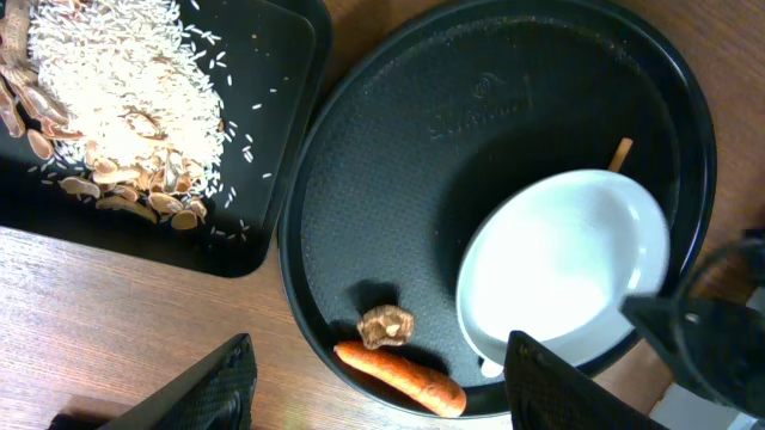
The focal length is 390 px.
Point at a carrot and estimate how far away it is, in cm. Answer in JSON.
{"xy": [415, 380], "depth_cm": 33.2}
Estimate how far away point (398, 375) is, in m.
0.328
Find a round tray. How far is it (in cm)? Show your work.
Position in the image: (497, 97)
Edges: (302, 331), (679, 55)
Apparent span = sqrt((679 - 302)^2 + (331 - 55)^2) = 467 px
Real span: about 35.8 cm
Depth = focal length * real span / apparent span = 390 * 35.8 / 467 = 29.9 cm
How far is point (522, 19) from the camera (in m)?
0.274
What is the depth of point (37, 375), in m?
0.306
